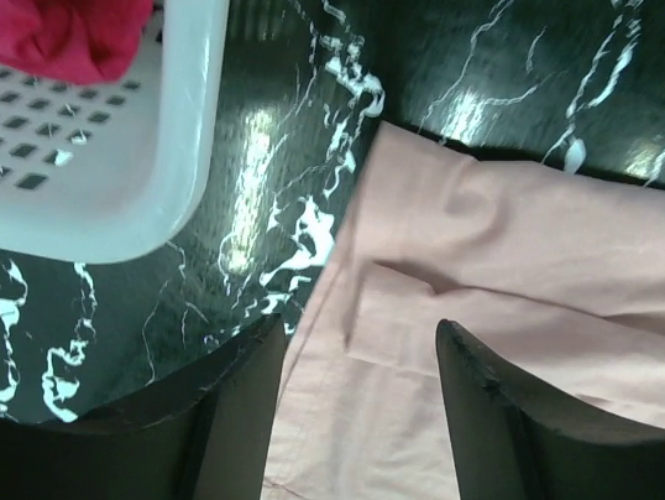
**Would you need to add to the pink cloth @ (618,291)'s x-coordinate to reach the centre's x? Answer in JSON.**
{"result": "no"}

**The pink cloth @ (618,291) should sit in the middle of the final image. Trimming is not allowed, only adding canvas: which side, right or left? Answer in JSON.**
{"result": "right"}

